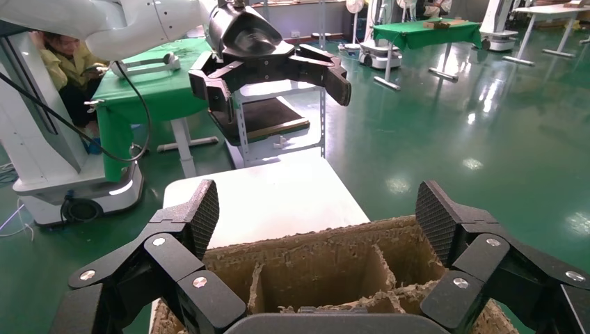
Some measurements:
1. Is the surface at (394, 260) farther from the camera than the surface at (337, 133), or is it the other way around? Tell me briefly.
My answer is the surface at (337, 133).
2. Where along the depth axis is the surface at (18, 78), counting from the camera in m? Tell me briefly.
The depth is 1.37 metres.
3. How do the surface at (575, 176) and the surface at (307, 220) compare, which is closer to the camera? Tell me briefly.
I'd say the surface at (307, 220).
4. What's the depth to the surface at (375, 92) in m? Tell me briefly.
I'd estimate 3.47 metres.
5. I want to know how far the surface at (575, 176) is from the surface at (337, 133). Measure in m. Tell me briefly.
~1.72 metres
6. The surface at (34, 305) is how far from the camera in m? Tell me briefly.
1.39 metres or so.
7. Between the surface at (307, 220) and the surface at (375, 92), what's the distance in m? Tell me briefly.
Just about 2.91 metres.
